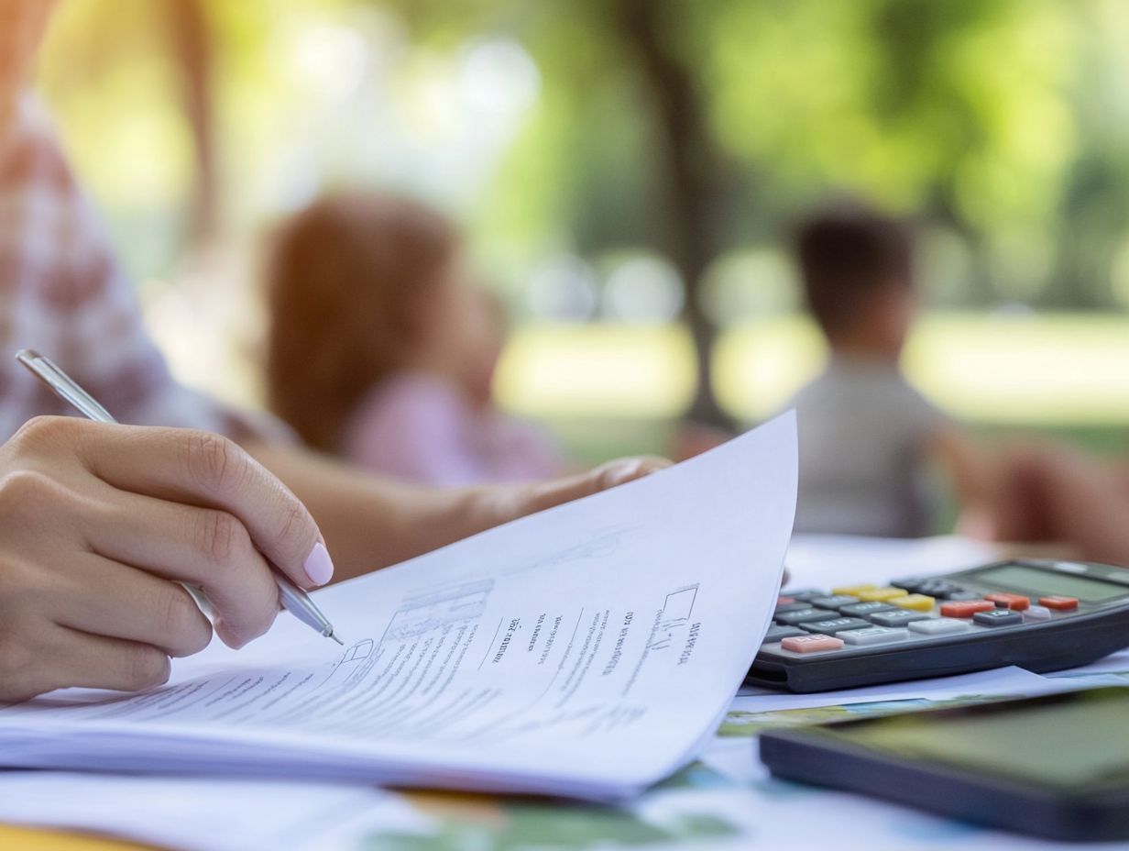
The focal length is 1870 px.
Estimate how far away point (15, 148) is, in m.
0.96
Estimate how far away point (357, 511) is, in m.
0.83
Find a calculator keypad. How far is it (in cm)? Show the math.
Location: (898, 613)
Edge pixels: (769, 627), (1076, 602)
Size in the image = sqrt((1076 - 769)^2 + (627 - 602)^2) = 308 px
Real size: about 10.6 cm
Distance = focal length * real size / size in the image = 1870 * 10.6 / 308 = 64.4 cm
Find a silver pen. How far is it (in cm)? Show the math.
Location: (102, 414)
Edge pixels: (20, 349), (344, 646)
Size in the image = sqrt((344 - 20)^2 + (646 - 349)^2) = 440 px
Real size: about 14.9 cm
Distance = focal length * real size / size in the image = 1870 * 14.9 / 440 = 63.3 cm
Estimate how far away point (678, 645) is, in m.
0.58
